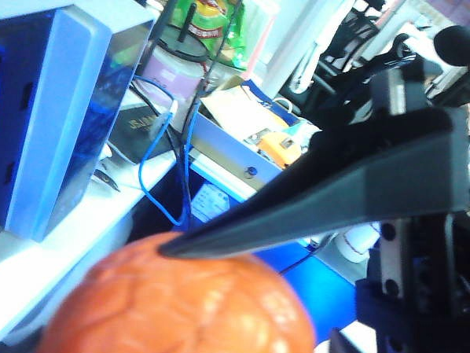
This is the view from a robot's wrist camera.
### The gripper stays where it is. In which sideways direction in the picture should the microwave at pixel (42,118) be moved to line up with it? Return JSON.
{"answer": "right"}

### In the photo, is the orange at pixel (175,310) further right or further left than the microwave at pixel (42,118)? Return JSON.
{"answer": "right"}

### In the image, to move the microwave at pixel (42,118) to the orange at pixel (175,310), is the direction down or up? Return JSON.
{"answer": "down"}

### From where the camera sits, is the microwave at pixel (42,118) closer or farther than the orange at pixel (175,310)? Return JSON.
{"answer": "farther"}

